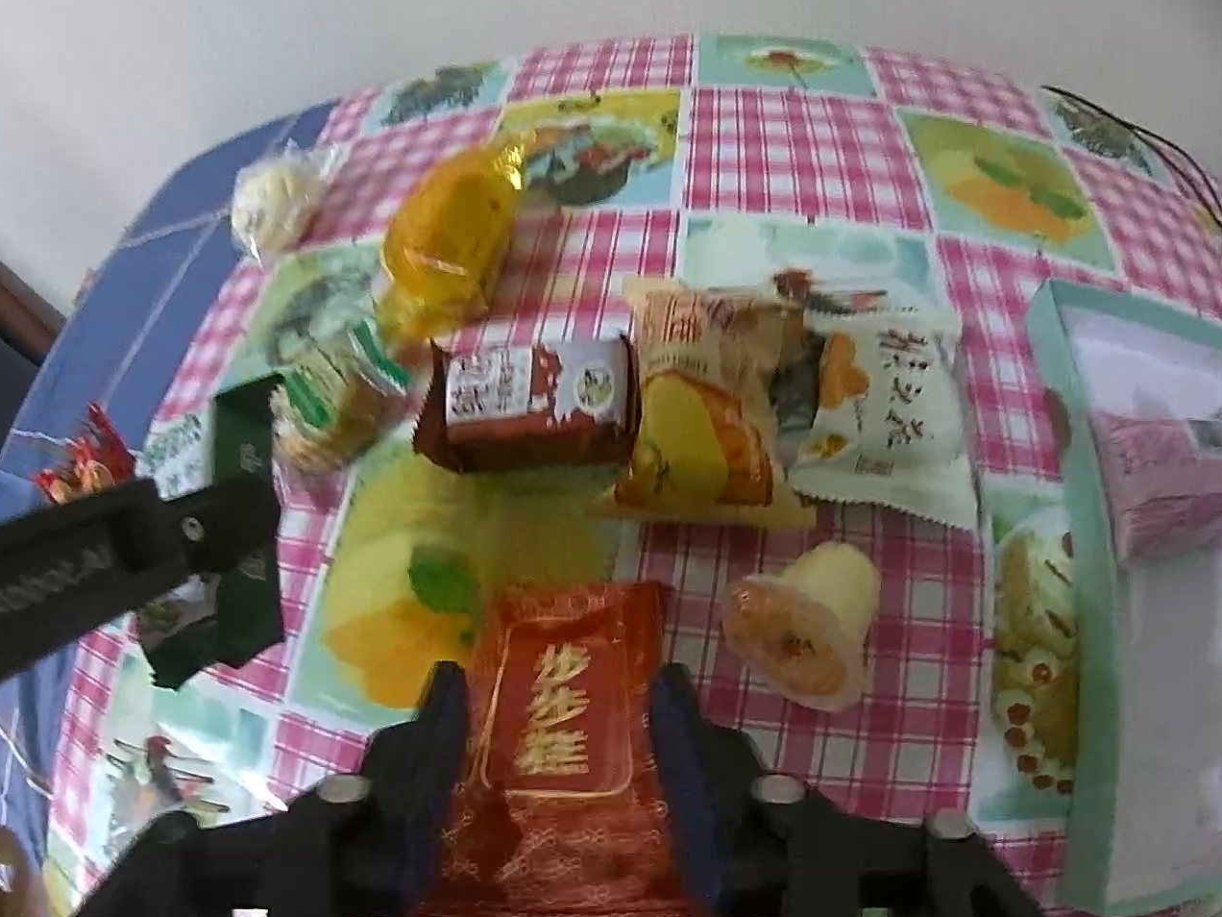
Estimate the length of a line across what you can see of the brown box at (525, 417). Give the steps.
Physical size ≈ 4.5 cm
Endpoints: (523, 345), (528, 469)
Size in pixels = sqrt((528 - 523)^2 + (469 - 345)^2) = 124 px
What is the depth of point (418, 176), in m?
0.307
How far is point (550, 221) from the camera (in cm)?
26.1
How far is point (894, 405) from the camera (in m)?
0.168
